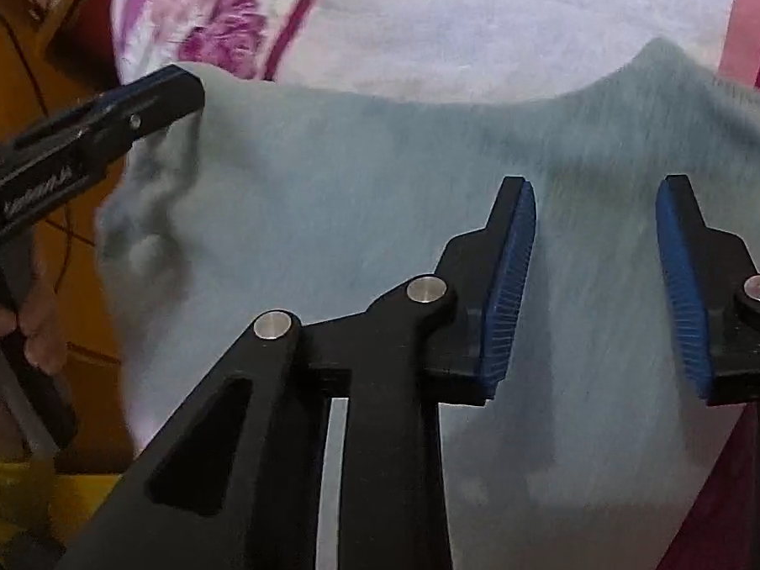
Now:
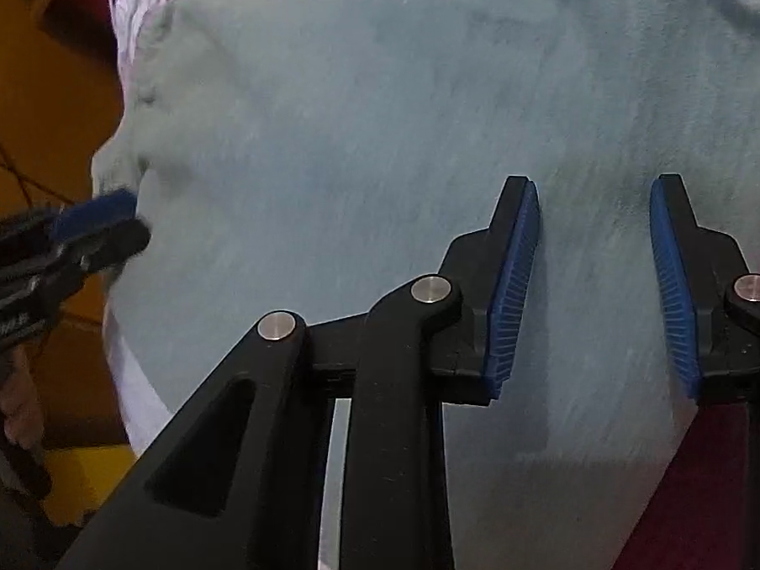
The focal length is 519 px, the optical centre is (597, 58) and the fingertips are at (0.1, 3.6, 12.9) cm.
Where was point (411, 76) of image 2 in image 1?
[425, 185]
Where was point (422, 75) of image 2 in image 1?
[436, 186]
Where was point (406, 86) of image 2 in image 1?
[424, 195]
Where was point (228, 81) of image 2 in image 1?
[237, 164]
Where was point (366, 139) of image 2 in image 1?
[387, 243]
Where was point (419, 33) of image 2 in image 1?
[433, 144]
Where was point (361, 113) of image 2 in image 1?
[381, 217]
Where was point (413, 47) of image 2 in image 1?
[426, 157]
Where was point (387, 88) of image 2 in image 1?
[400, 195]
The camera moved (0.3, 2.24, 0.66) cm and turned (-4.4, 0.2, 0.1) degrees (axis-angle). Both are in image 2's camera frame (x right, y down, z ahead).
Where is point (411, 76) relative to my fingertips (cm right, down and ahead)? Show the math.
Match in image 1: (425, 185)
Lens distortion: too large to triangulate
Depth ≈ 14.4 cm
Right of the camera ≈ -5.4 cm
Down from the camera ≈ 0.5 cm
From the fingertips = (right, down, depth) - fingertips = (-5.4, 0.5, 14.4) - (0.1, 3.6, 12.9) = (-5.5, -3.1, 1.5) cm
If I closed now, would that point be between the fingertips? no
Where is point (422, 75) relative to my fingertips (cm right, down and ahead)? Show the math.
Match in image 1: (436, 186)
Lens distortion: too large to triangulate
Depth ≈ 14.3 cm
Right of the camera ≈ -5.0 cm
Down from the camera ≈ 0.5 cm
From the fingertips = (right, down, depth) - fingertips = (-5.0, 0.5, 14.3) - (0.1, 3.6, 12.9) = (-5.1, -3.1, 1.4) cm
If I closed now, would that point be between the fingertips? no
